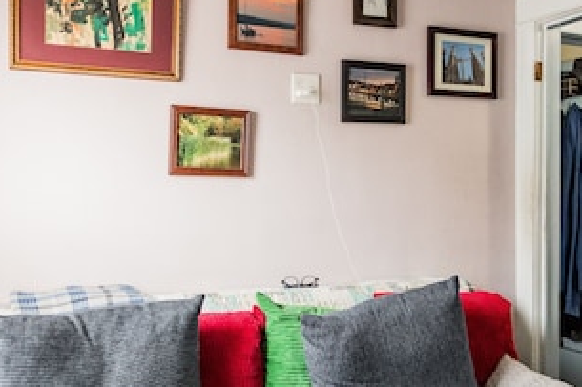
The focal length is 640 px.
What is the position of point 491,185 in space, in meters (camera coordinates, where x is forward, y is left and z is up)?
(2.97, -0.93, 0.03)

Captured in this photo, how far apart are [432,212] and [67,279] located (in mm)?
1541

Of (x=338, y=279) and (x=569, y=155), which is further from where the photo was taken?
(x=569, y=155)

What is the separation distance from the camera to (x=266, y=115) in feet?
8.34

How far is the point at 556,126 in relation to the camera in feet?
9.78

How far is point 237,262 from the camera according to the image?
2481 millimetres

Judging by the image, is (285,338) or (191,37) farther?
(191,37)

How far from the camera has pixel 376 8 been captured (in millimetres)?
2727

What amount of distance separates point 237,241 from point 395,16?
3.88 ft

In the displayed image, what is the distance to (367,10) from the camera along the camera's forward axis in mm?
2711

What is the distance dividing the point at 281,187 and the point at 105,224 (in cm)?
69

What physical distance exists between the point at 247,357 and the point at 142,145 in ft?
2.92

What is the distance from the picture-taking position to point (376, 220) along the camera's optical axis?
8.94ft

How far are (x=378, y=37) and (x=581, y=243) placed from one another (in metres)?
1.72

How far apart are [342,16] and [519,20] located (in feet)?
2.99

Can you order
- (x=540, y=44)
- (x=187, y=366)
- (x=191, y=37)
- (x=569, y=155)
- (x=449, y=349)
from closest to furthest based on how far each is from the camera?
(x=187, y=366) < (x=449, y=349) < (x=191, y=37) < (x=540, y=44) < (x=569, y=155)

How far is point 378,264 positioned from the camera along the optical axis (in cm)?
272

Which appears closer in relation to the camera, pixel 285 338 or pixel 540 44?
pixel 285 338

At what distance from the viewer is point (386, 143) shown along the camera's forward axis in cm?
275

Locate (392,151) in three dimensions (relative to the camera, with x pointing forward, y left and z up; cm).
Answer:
(276, -44, 18)

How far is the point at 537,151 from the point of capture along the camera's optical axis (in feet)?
9.59

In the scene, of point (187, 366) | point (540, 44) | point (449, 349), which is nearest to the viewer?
point (187, 366)

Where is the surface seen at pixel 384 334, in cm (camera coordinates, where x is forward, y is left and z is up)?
(194, -29, -43)
